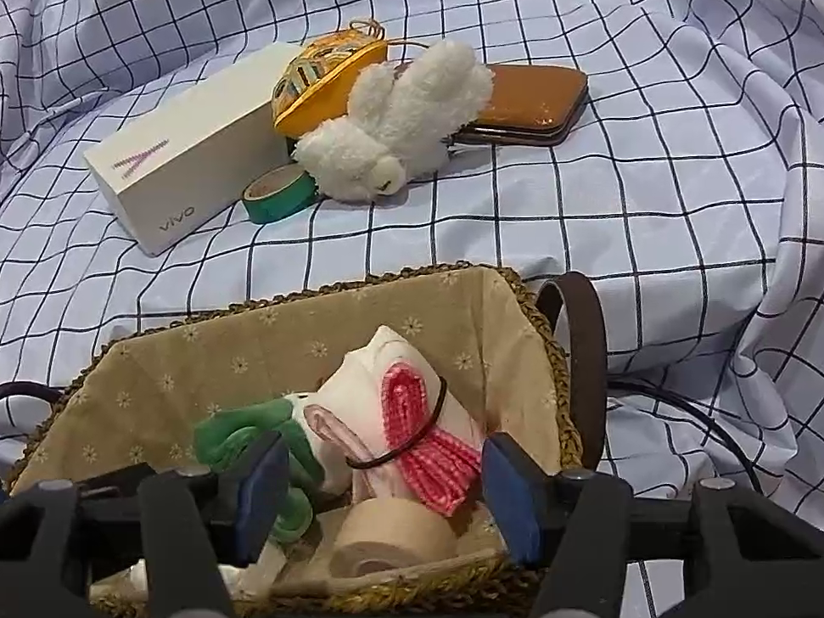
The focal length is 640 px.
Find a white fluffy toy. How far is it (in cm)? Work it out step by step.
Location: (393, 135)
Endpoints: (330, 196), (467, 46)
Size in the image = √((467 − 330)² + (196 − 46)²) = 203 px
Real size ≈ 11.1 cm
Depth = focal length × real size ÷ size in the image = 640 × 11.1 ÷ 203 = 35.0 cm
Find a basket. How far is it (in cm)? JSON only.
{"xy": [482, 330], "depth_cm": 30.4}
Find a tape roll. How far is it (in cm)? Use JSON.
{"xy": [279, 192], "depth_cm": 36.2}
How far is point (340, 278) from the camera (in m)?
0.33
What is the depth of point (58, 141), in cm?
54.9
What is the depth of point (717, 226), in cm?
29.4
